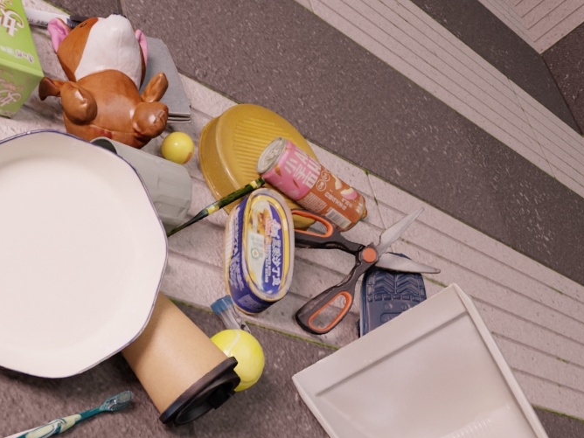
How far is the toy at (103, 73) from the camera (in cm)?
89.3
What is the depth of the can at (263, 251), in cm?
95.3
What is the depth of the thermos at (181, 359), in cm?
76.5
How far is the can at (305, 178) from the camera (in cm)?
104.0
